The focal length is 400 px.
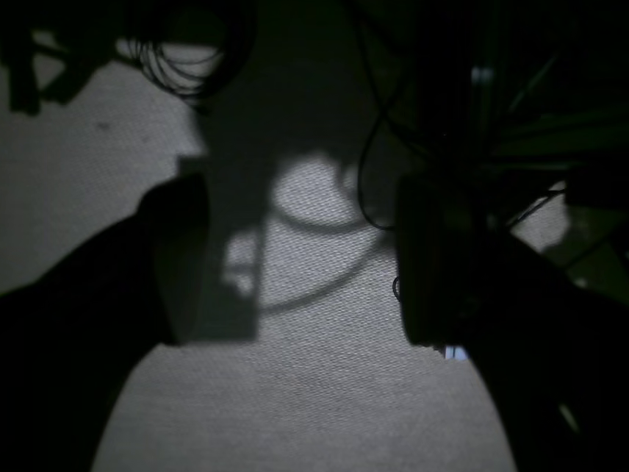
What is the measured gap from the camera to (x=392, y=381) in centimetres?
85.0

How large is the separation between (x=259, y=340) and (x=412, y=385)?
0.339m

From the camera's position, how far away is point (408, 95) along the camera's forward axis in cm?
76.4

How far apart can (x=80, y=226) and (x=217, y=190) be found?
0.276 m

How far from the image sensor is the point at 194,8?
749mm

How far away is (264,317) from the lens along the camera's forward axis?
2.709 feet

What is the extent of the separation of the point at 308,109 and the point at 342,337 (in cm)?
46.6

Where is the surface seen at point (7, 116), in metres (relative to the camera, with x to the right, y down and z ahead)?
(-0.587, -0.229, 0.754)

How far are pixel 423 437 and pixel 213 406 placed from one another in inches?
18.00

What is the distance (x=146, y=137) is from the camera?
0.765m

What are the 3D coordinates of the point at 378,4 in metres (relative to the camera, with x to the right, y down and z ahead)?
(0.118, -0.432, 0.738)

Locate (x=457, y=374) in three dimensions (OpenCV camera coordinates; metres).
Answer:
(0.303, 0.294, 0.849)

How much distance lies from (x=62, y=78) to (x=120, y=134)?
5.84 inches

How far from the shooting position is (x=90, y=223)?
77.9 centimetres

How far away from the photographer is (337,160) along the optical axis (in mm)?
785

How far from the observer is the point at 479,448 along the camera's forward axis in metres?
0.868

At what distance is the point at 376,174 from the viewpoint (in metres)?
0.789
